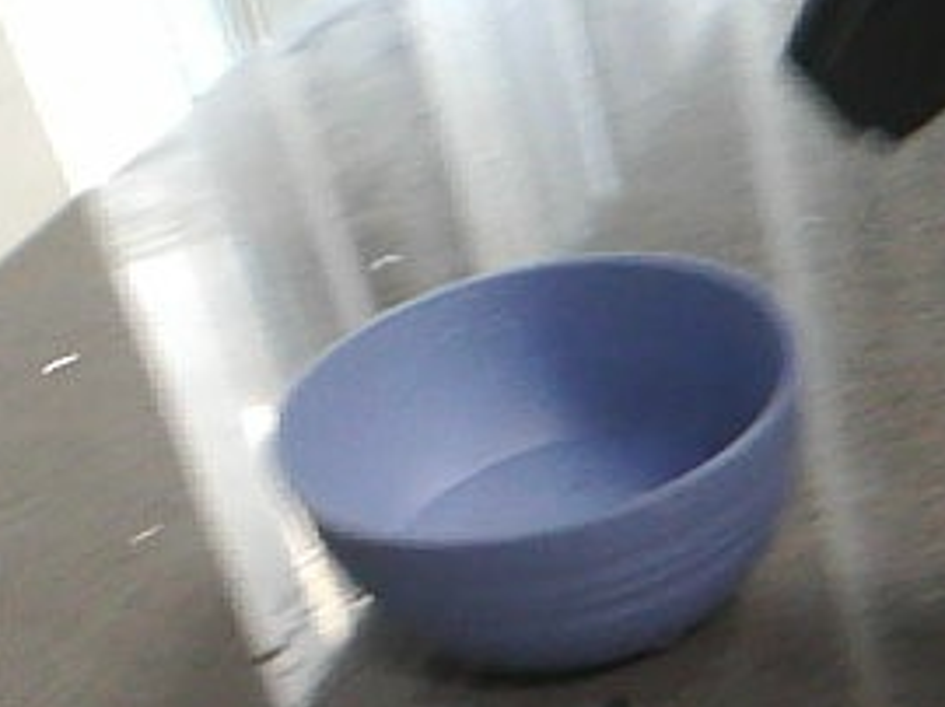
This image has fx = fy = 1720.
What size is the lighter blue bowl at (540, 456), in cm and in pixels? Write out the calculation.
Physical size ≈ 12.4 cm
Opposite edges: (320, 530), (796, 401)
Apparent size = √((796 - 320)² + (530 - 401)²) = 493 px
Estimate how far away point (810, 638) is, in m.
0.453
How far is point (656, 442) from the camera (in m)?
0.508
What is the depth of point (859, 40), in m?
0.275
